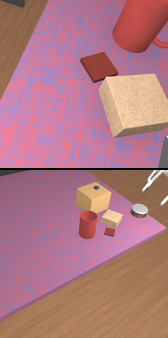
Estimate how far from the lens the box at [135, 104] is.
Answer: 0.262 m.
Work out how far the spot at [58, 40] is from the camera's viewpoint.
Answer: 0.340 m.
At what distance from the camera does the mug at [149, 15] appear?
Answer: 0.305 m.
Could you work out the distance between the tile at [98, 67] and the spot at [58, 40]?
Answer: 0.083 m.
Answer this for the image: the tile at [98, 67] closer to the camera than the spot at [30, 119]? Write 1 for yes and 0 for no.
Answer: 0
Give me the range from the camera to the spot at [118, 160].
Answer: 0.253 m.
Which is the more faraway one, the spot at [94, 79] or the spot at [97, 37]?
Answer: The spot at [97, 37].
